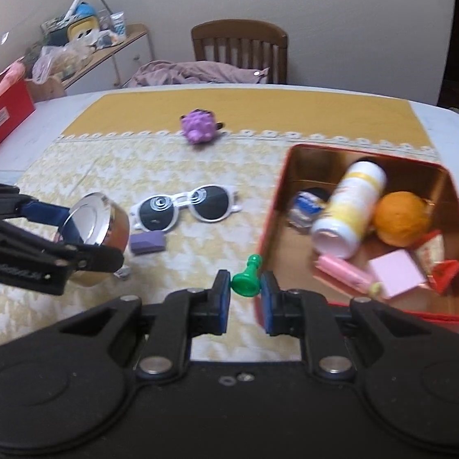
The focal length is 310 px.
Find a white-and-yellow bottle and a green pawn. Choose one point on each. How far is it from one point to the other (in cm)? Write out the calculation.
White-and-yellow bottle: at (349, 209), depth: about 26.2 cm
Green pawn: at (247, 278), depth: about 13.4 cm
Gap in the image plane: about 9.6 cm
Depth gap = 26.2 - 13.4 = 12.8 cm
Straight-line distance = sqrt(gap in the image plane^2 + depth gap^2) = sqrt(9.6^2 + 12.8^2) = 16.0 cm
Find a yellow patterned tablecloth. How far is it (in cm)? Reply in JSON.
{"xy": [187, 172], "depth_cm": 40.1}
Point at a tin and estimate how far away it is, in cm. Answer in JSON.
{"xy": [96, 223], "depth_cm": 20.7}
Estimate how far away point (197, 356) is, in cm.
23.0
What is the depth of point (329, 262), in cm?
26.0
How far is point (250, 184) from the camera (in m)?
0.38
